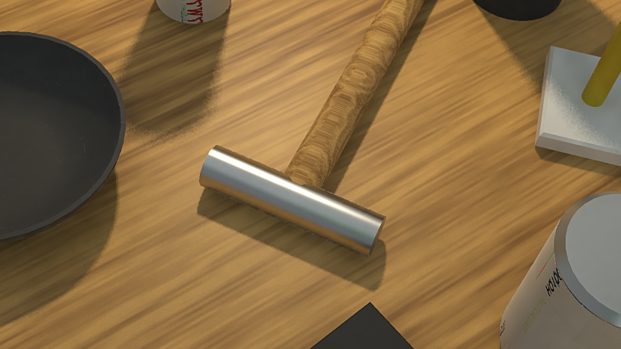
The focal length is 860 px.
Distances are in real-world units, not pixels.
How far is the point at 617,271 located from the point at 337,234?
163 mm

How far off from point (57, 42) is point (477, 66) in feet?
0.919

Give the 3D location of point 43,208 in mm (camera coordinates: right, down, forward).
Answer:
(-157, 20, 505)

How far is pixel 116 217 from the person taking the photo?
0.511 meters

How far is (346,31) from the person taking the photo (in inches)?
23.85

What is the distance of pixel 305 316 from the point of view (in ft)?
1.590

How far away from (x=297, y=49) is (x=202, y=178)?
5.25 inches

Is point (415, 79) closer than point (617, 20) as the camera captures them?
Yes

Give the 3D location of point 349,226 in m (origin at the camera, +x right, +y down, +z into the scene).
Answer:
(0.022, 0.030, 0.490)

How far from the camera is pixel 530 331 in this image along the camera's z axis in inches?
17.10

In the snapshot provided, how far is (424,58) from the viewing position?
23.49 inches

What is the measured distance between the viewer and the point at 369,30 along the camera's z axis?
22.79 inches

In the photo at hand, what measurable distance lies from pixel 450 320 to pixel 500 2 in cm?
24.7

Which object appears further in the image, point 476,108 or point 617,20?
point 617,20

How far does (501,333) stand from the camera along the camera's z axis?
0.476 meters

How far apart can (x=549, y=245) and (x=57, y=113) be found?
12.34 inches

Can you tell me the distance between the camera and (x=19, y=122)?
53.9 cm

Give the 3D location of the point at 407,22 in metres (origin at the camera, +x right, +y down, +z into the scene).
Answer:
(0.066, -0.104, 0.587)

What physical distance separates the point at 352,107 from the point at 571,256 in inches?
7.57

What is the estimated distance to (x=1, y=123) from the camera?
53.8cm
